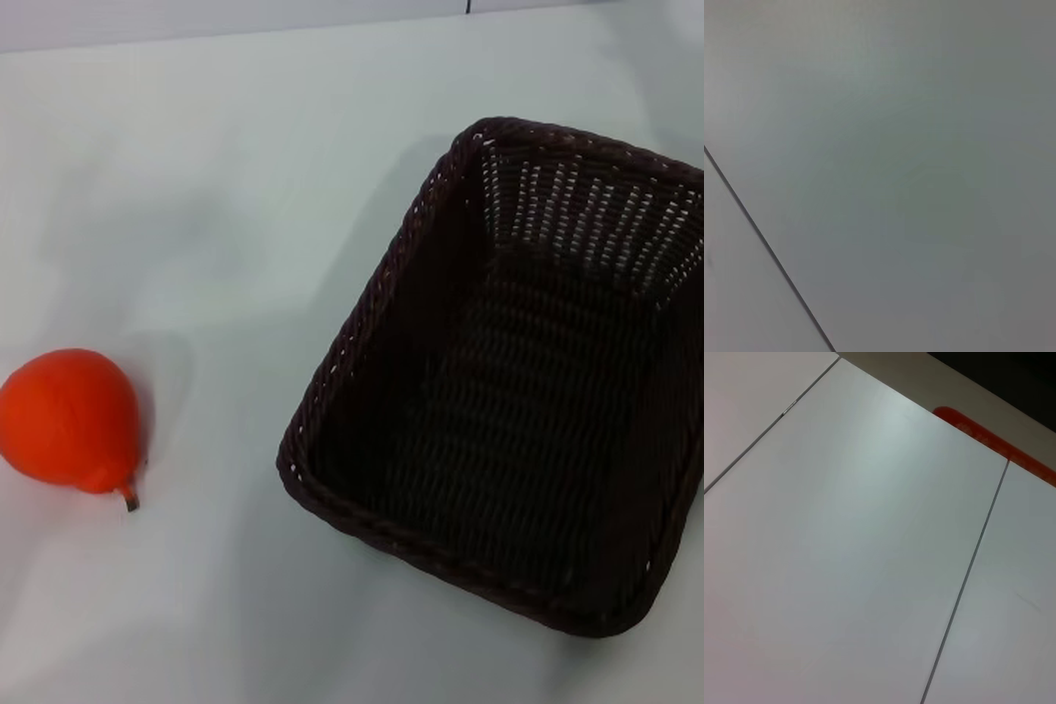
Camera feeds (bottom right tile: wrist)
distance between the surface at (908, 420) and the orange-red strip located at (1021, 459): 129.1 centimetres.
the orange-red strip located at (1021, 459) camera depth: 201.1 centimetres.
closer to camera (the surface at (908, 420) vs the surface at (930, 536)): The surface at (930, 536).
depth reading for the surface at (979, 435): 200.2 centimetres.
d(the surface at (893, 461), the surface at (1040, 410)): 157.4 centimetres.
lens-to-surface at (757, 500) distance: 65.9 centimetres.
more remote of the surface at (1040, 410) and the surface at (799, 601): The surface at (1040, 410).
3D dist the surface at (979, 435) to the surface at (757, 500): 152.7 centimetres.
